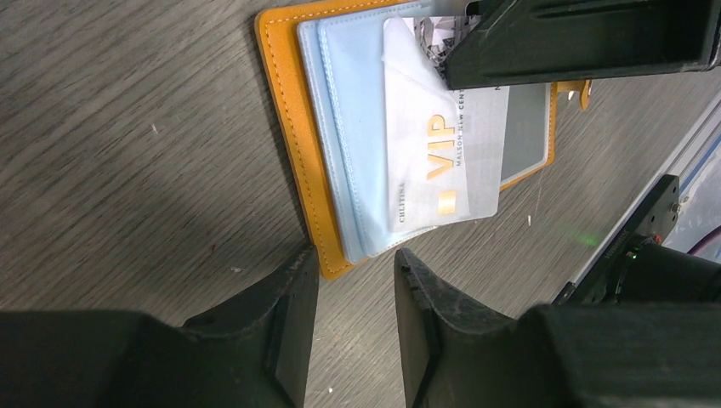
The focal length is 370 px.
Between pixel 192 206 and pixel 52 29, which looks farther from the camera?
pixel 192 206

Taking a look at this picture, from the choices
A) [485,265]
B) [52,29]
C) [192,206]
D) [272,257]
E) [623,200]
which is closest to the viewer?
[52,29]

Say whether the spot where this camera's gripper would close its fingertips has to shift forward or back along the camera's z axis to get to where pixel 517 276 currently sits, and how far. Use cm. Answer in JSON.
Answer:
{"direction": "forward", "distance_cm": 10.0}

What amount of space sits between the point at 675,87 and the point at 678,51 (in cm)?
24.9

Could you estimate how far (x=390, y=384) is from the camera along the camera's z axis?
0.206m

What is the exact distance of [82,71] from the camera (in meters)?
0.095

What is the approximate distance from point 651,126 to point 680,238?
199mm

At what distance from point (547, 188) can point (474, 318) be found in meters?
0.195

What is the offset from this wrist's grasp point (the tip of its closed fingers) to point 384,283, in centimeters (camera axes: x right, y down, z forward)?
(1.4, 2.0, 3.1)

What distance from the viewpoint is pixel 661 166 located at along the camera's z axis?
0.336 m

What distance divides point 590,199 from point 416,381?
0.255 metres

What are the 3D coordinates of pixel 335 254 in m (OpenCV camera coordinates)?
(-0.010, 0.020, 0.151)

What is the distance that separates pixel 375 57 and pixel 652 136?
0.299 metres

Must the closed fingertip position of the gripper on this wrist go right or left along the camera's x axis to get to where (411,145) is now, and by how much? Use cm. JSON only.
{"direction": "right", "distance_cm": 2.3}

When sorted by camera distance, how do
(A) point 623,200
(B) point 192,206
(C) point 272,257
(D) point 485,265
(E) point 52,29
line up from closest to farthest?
1. (E) point 52,29
2. (B) point 192,206
3. (C) point 272,257
4. (D) point 485,265
5. (A) point 623,200

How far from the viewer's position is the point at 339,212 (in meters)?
0.143

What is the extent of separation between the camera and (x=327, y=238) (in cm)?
14.7

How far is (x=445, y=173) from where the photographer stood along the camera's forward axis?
15.9 cm

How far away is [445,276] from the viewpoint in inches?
8.07

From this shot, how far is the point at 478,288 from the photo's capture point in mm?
226

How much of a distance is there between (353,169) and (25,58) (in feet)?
0.316

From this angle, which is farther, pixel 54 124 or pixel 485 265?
pixel 485 265

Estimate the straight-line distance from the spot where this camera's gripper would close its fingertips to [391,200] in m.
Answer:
0.026

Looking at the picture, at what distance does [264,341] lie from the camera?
6.6 centimetres

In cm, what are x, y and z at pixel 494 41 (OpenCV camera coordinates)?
(4.8, -5.9, 13.0)

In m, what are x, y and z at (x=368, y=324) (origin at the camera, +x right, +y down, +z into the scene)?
(0.004, 0.058, 0.182)

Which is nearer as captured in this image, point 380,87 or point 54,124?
point 54,124
